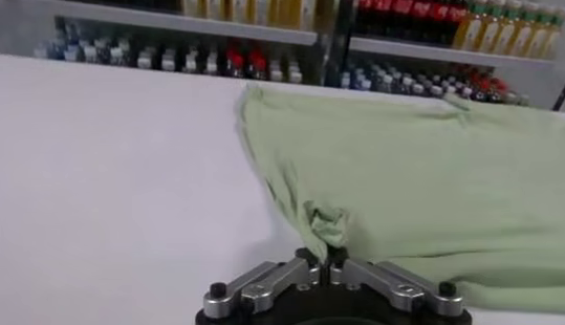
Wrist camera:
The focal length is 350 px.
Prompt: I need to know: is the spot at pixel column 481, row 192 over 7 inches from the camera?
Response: yes

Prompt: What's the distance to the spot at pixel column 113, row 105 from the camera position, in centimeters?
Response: 37.0 centimeters

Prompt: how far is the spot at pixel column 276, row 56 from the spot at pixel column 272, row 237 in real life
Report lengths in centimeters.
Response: 120.3 centimeters

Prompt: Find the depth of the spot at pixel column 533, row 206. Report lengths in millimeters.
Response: 307 millimeters

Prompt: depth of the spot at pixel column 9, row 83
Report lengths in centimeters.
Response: 37.5 centimeters

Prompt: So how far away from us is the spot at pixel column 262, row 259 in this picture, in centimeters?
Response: 22.8 centimeters

